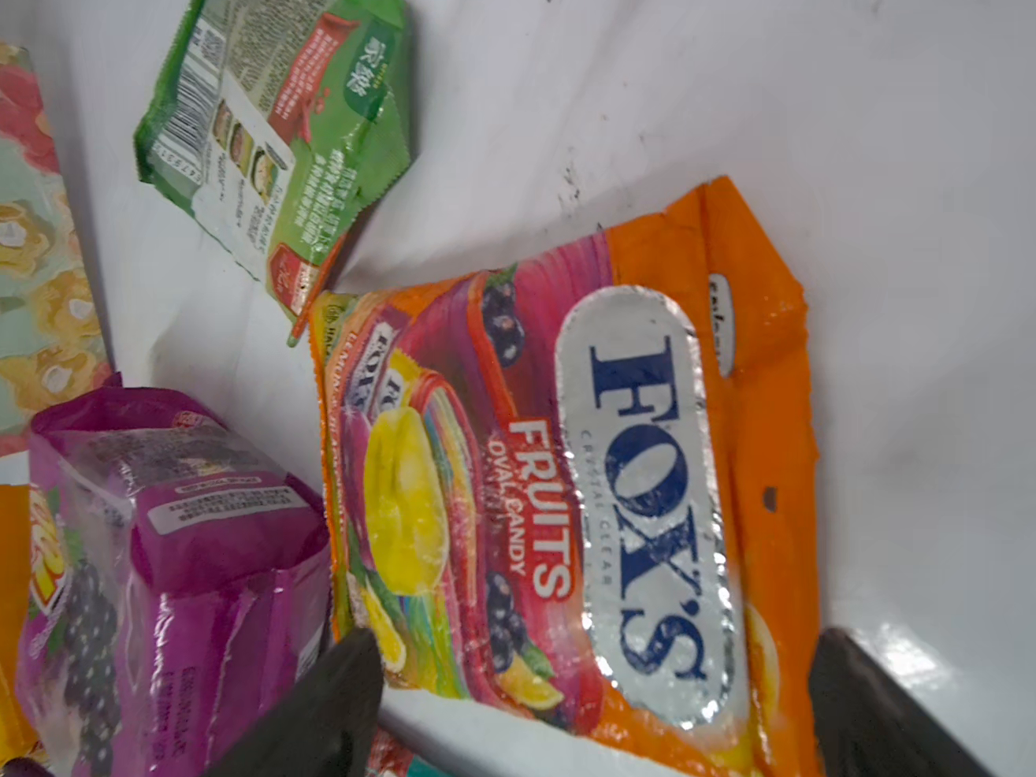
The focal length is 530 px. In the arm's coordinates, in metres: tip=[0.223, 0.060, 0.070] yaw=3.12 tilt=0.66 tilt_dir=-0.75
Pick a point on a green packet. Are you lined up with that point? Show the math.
Green packet: pixel (272, 140)
Spot straight below the gripper: (651, 587)
Gap right in the picture ≈ -0.153 m
Gap up in the picture ≈ 0.120 m
Picture right, in the arm's axes = (cos(yaw), sin(yaw)) = (cos(3.12), sin(3.12)) = (-1.000, 0.022)
Picture up, in the arm's axes = (-sin(yaw), cos(yaw)) = (-0.022, -1.000)
Move = gap right × picture right + gap up × picture up = -0.153 × (-1.000, 0.022) + 0.120 × (-0.022, -1.000) = (0.150, -0.123) m
Target = tip + move = (0.223, 0.060) + (0.150, -0.123) = (0.373, -0.063) m
Distance to move = √(0.150² + (-0.123)²) = 0.194 m
Lined up (within 0.02 m)? 0.194 ≥ 0.02, so no
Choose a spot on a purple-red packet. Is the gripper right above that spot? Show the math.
Purple-red packet: pixel (177, 610)
Spot straight below the gripper: (651, 587)
Gap right in the picture ≈ -0.142 m
Gap up in the picture ≈ -0.026 m
Picture right, in the arm's axes = (cos(yaw), sin(yaw)) = (cos(3.12), sin(3.12)) = (-1.000, 0.022)
Picture up, in the arm's axes = (-sin(yaw), cos(yaw)) = (-0.022, -1.000)
Move = gap right × picture right + gap up × picture up = -0.142 × (-1.000, 0.022) + (-0.026) × (-0.022, -1.000) = (0.143, 0.023) m
Target = tip + move = (0.223, 0.060) + (0.143, 0.023) = (0.366, 0.083) m
Distance to move = √(0.143² + 0.023²) = 0.145 m
Lined up (within 0.02 m)? 0.145 ≥ 0.02, so no
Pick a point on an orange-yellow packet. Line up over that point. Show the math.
Orange-yellow packet: pixel (571, 446)
Spot straight below the gripper: (651, 587)
Gap right in the picture ≈ -0.020 m
Gap up in the picture ≈ 0.029 m
Picture right, in the arm's axes = (cos(yaw), sin(yaw)) = (cos(3.12), sin(3.12)) = (-1.000, 0.022)
Picture up, in the arm's axes = (-sin(yaw), cos(yaw)) = (-0.022, -1.000)
Move = gap right × picture right + gap up × picture up = -0.020 × (-1.000, 0.022) + 0.029 × (-0.022, -1.000) = (0.019, -0.029) m
Target = tip + move = (0.223, 0.060) + (0.019, -0.029) = (0.242, 0.031) m
Distance to move = √(0.019² + (-0.029)²) = 0.035 m
Lined up to begin with (within 0.02 m)? 0.035 ≥ 0.02, so no
